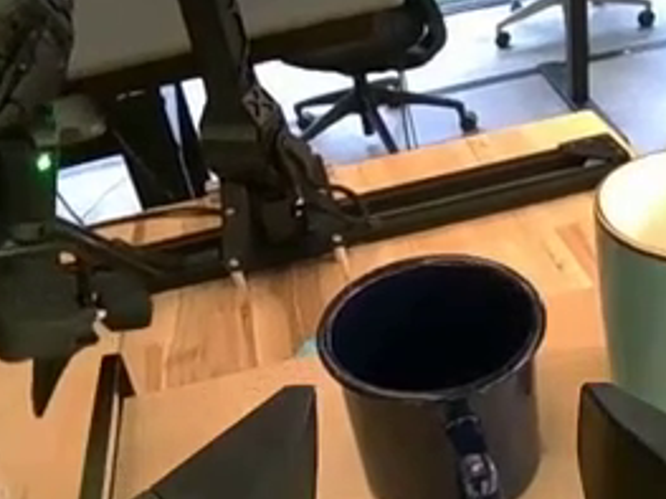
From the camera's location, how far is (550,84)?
10.837 ft

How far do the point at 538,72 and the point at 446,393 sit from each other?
3.27 meters

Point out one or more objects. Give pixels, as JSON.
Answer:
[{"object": "black mug", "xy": [429, 376]}]

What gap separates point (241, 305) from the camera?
0.82 meters

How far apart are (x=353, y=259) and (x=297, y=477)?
76.7 cm

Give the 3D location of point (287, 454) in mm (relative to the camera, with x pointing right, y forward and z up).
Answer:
(-5, 83, -21)

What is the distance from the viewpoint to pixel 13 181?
49.5 cm

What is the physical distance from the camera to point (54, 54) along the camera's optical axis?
50.8cm

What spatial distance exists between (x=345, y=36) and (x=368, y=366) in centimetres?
81.3

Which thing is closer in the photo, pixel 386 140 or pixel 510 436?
pixel 510 436

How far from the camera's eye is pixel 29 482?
2.191 feet

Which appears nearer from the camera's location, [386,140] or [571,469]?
[571,469]

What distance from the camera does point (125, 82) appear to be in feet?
3.66

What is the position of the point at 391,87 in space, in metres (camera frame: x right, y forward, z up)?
(0.235, 3.247, 0.636)

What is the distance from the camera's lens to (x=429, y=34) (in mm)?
2804

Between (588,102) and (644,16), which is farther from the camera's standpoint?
(644,16)

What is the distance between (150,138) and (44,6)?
0.66 m

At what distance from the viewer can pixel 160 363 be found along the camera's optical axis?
76.6 centimetres
